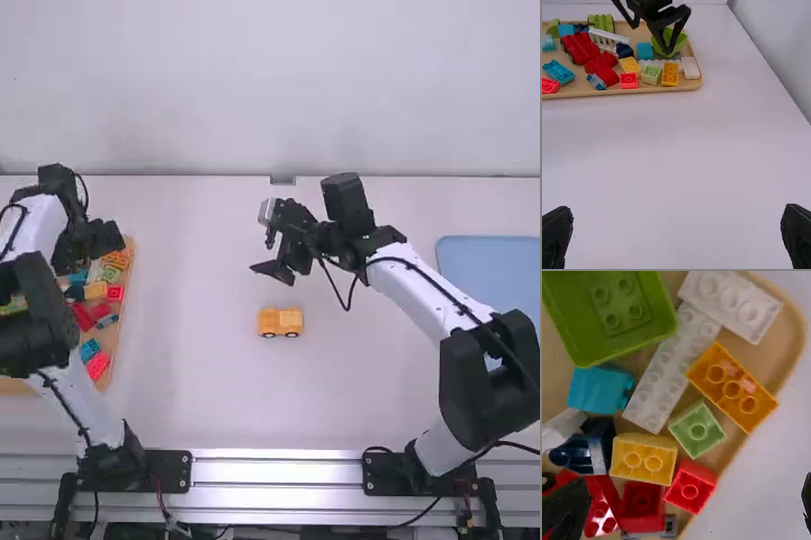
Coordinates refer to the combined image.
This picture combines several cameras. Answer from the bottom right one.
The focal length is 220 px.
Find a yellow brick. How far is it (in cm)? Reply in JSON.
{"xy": [644, 459], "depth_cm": 16.6}
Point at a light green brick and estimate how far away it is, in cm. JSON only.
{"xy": [697, 430], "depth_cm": 16.3}
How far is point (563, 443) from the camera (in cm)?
14.5
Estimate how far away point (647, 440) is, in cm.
16.8
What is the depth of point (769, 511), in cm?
20.9
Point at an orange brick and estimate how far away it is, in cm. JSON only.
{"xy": [732, 389], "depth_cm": 15.5}
